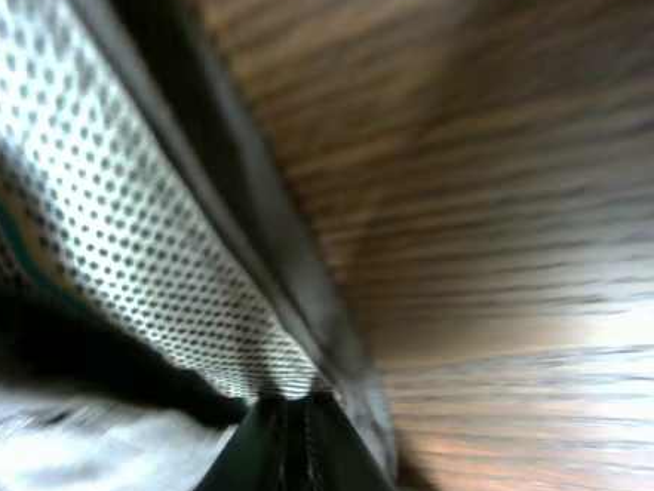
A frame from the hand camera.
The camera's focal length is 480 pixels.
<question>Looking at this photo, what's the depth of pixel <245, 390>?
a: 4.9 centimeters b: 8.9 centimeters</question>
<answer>b</answer>
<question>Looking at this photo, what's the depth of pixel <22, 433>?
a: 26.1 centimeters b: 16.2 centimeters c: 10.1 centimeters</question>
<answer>c</answer>
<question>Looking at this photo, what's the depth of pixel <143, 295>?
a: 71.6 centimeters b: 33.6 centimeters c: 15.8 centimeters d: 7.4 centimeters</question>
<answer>d</answer>
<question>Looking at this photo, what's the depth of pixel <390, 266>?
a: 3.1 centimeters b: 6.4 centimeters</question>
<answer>b</answer>
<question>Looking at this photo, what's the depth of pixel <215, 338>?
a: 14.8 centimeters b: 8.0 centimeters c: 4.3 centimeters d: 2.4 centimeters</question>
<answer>b</answer>
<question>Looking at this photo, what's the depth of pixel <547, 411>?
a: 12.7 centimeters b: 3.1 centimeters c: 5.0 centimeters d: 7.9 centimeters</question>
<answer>d</answer>
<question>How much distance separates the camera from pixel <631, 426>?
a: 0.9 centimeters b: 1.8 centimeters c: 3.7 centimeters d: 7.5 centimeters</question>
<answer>d</answer>
